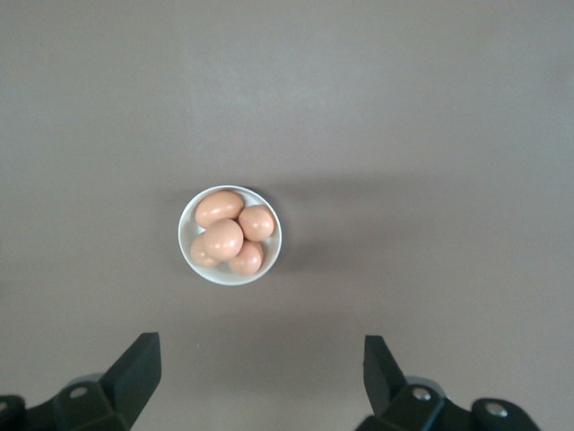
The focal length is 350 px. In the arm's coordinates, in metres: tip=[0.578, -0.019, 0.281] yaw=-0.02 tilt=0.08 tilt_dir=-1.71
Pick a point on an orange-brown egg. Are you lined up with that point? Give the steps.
Orange-brown egg: pixel (246, 264)
Where the gripper would land: (279, 228)
Error right in the picture ≈ -0.038 m
Error up in the picture ≈ -0.041 m
Picture right, in the arm's axes = (cos(yaw), sin(yaw)) = (cos(-0.02), sin(-0.02)) = (1.000, -0.020)
Picture up, in the arm's axes = (-sin(yaw), cos(yaw)) = (0.020, 1.000)
Move = error right · picture right + error up · picture up = -0.038 · (1.000, -0.020) + (-0.041) · (0.020, 1.000) = (-0.039, -0.040) m
Target = tip + move = (0.578, -0.019) + (-0.039, -0.040) = (0.539, -0.059) m
Distance to move = √((-0.039)² + (-0.040)²) = 0.056 m
Lined up (within 0.02 m)? 0.056 ≥ 0.02, so no
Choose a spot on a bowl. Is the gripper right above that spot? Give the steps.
Bowl: pixel (220, 274)
Where the gripper would land: (279, 228)
Error right in the picture ≈ -0.072 m
Error up in the picture ≈ -0.056 m
Picture right, in the arm's axes = (cos(yaw), sin(yaw)) = (cos(-0.02), sin(-0.02)) = (1.000, -0.020)
Picture up, in the arm's axes = (-sin(yaw), cos(yaw)) = (0.020, 1.000)
Move = error right · picture right + error up · picture up = -0.072 · (1.000, -0.020) + (-0.056) · (0.020, 1.000) = (-0.073, -0.055) m
Target = tip + move = (0.578, -0.019) + (-0.073, -0.055) = (0.505, -0.074) m
Distance to move = √((-0.073)² + (-0.055)²) = 0.091 m
Lined up (within 0.02 m)? 0.091 ≥ 0.02, so no
